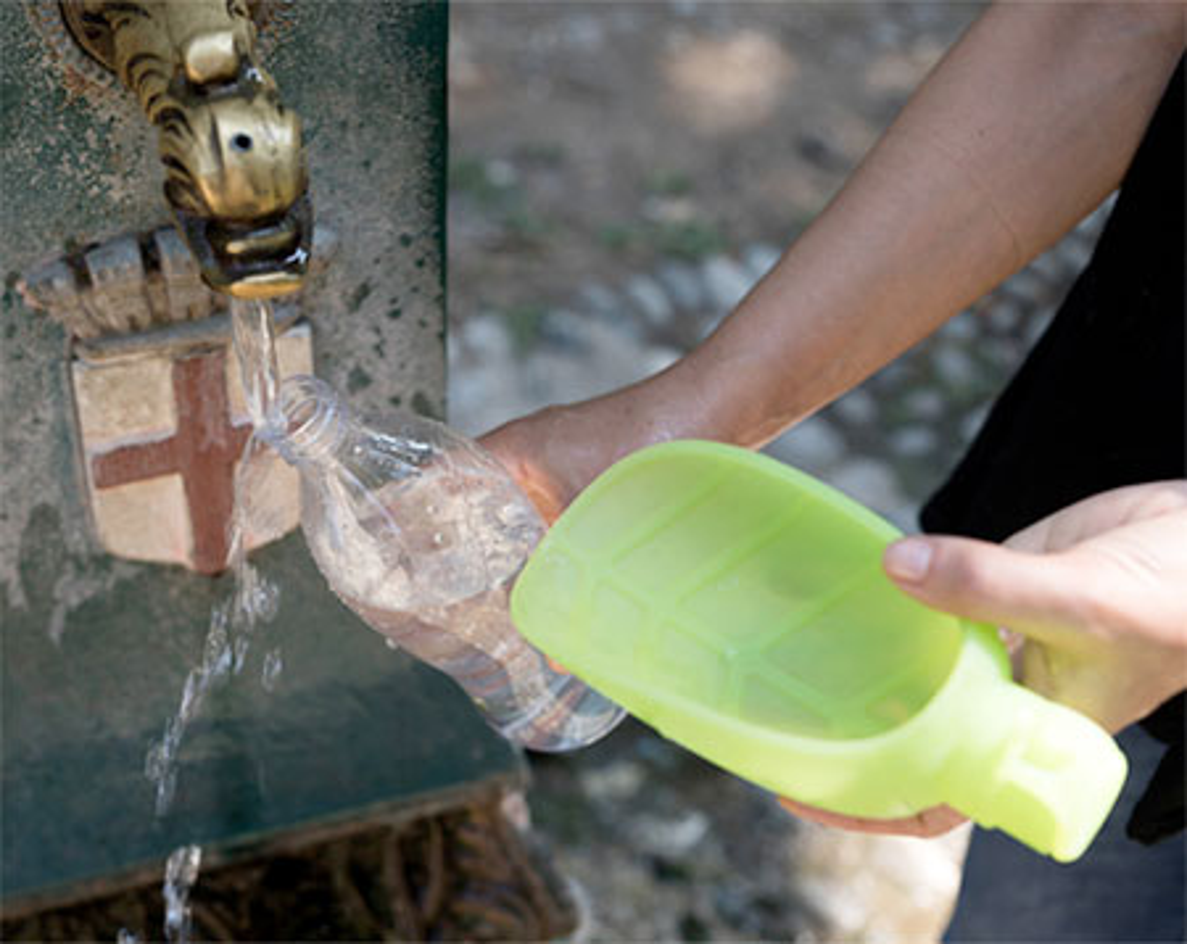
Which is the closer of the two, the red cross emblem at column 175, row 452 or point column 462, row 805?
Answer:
The red cross emblem at column 175, row 452
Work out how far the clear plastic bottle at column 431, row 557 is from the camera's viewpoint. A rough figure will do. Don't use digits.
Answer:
Nine hundred ten millimetres
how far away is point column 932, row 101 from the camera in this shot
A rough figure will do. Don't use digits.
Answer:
Eight hundred ninety-five millimetres
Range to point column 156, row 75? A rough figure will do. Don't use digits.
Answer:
Seven hundred thirty-four millimetres
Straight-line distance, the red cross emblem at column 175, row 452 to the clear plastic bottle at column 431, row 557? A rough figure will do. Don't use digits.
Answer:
One hundred six millimetres
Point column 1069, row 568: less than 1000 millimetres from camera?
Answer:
Yes
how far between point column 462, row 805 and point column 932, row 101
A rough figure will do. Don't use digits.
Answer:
Four hundred millimetres
